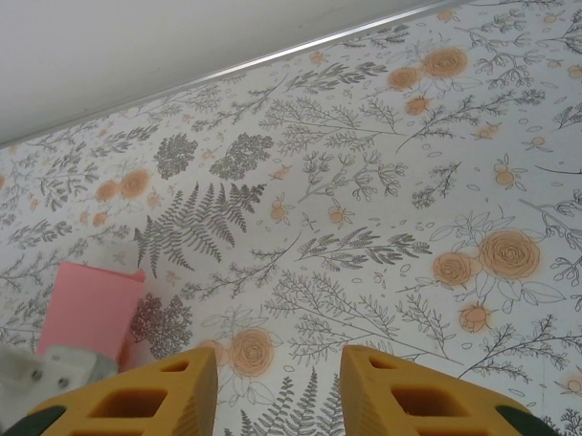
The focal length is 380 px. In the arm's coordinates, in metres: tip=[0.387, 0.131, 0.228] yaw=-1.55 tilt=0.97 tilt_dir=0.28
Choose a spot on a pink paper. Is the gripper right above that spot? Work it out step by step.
Pink paper: pixel (89, 311)
Where the gripper would land: (381, 398)
Offset right in the picture ~ -0.242 m
Offset up in the picture ~ 0.074 m
Picture right, in the arm's axes = (cos(yaw), sin(yaw)) = (cos(-1.55), sin(-1.55)) = (0.021, -1.000)
Picture up, in the arm's axes = (-sin(yaw), cos(yaw)) = (1.000, 0.021)
Move = offset right * picture right + offset up * picture up = -0.242 * (0.021, -1.000) + 0.074 * (1.000, 0.021) = (0.069, 0.244) m
Goal = tip + move = (0.387, 0.131) + (0.069, 0.244) = (0.456, 0.375) m
Distance to move = sqrt(0.069**2 + 0.244**2) = 0.254 m
Lined up (within 0.02 m)? 0.254 >= 0.02, so no
